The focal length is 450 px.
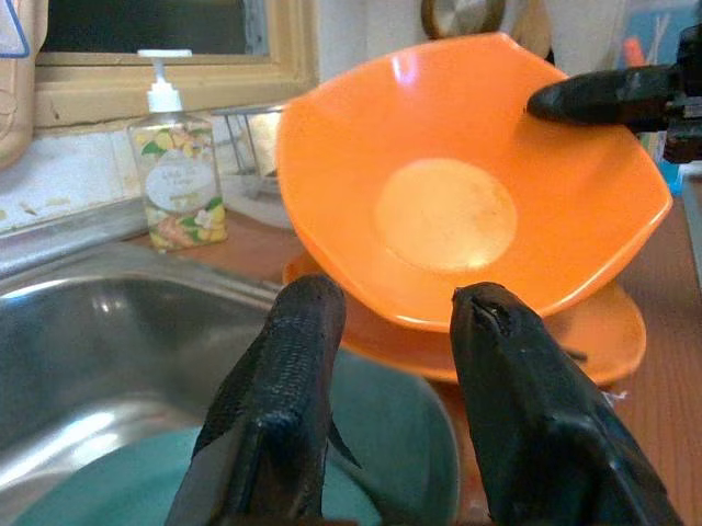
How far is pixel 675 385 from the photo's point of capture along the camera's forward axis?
24.2 centimetres

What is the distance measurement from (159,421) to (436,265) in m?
0.295

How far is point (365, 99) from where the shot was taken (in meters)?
0.292

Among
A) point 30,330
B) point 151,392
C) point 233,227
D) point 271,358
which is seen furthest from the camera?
point 233,227

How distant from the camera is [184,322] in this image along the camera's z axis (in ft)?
1.239

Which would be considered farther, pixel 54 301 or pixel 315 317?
pixel 54 301

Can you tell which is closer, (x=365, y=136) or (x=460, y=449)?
(x=460, y=449)

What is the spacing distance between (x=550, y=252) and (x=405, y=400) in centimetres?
12.1

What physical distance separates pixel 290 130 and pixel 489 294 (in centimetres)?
20.3

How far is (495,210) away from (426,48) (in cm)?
11.9

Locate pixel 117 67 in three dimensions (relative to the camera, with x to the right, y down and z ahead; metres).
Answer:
(-0.278, -0.232, 0.518)

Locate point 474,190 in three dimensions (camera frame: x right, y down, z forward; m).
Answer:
(0.082, -0.051, 0.303)

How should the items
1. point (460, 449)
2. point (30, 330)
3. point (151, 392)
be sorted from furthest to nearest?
1. point (151, 392)
2. point (30, 330)
3. point (460, 449)

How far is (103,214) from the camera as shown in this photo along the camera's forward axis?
1.545ft

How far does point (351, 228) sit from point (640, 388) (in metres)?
0.184

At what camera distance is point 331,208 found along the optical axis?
26.8 centimetres

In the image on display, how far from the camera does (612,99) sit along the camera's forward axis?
0.245 metres

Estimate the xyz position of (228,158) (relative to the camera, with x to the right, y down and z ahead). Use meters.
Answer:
(-0.170, -0.144, 0.602)

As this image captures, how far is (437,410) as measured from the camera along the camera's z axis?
234 millimetres

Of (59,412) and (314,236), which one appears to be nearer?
(314,236)

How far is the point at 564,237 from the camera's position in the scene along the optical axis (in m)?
0.259

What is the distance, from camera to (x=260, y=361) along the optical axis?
2.66 inches

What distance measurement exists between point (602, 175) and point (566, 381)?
0.787 ft
